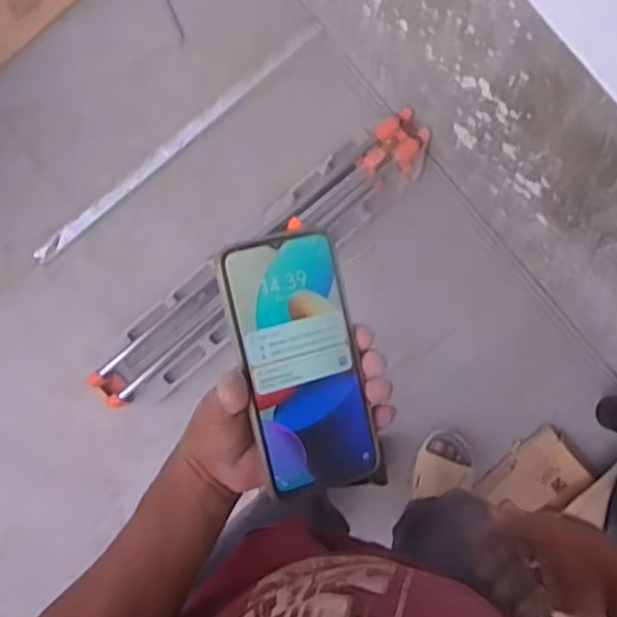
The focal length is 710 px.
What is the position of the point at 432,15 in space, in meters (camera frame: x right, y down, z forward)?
(0.179, -0.423, 1.024)

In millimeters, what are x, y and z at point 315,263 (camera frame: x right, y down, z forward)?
(5, -28, 445)

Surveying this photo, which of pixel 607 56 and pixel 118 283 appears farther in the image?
pixel 118 283

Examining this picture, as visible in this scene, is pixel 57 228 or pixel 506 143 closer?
pixel 506 143

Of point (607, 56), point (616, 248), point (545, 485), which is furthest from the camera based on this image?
point (545, 485)

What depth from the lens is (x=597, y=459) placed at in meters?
1.295

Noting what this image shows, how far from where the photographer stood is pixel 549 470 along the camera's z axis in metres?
1.310

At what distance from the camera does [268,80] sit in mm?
1369

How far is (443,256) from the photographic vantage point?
1351 millimetres

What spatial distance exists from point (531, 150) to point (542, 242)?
0.789 feet

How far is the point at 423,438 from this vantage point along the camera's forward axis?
4.335 feet

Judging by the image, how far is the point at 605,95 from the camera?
83.0 cm

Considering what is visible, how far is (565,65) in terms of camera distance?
0.856 metres

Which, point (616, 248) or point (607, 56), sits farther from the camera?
point (616, 248)

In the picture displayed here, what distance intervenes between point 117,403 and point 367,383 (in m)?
0.896

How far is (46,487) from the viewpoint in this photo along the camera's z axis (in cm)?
126.6

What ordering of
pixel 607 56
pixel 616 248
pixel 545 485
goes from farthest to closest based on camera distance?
pixel 545 485
pixel 616 248
pixel 607 56

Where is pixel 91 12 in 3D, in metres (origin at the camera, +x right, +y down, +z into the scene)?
(-0.420, -0.574, 1.394)

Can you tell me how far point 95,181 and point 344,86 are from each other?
0.508m

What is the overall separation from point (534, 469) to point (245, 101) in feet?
2.907

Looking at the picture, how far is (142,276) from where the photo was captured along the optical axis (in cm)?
134.3

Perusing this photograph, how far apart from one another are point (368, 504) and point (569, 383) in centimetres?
43.9

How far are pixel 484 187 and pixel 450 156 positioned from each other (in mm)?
88
